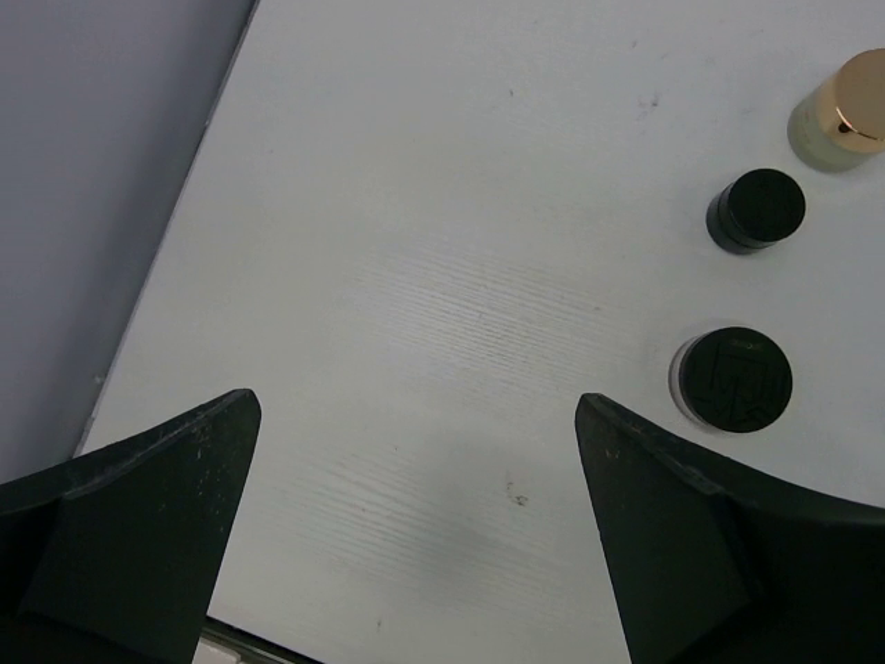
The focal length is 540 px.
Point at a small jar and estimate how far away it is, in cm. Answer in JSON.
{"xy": [837, 125], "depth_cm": 30.8}
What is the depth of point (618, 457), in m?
0.12
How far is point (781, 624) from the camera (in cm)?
6.5
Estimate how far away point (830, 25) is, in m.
0.35
